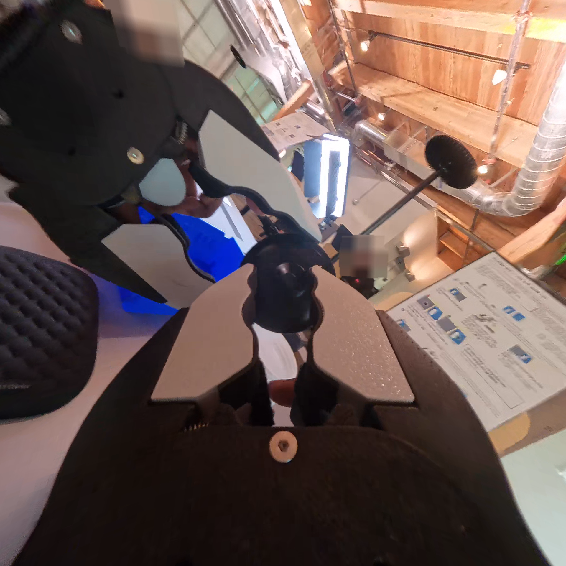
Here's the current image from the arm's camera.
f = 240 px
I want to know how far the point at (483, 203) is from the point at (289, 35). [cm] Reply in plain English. The distance is about 400.4 cm.
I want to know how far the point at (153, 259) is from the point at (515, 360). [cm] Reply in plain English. The distance is about 66.2 cm.
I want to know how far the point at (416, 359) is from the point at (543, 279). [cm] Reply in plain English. The distance is about 567.6 cm.
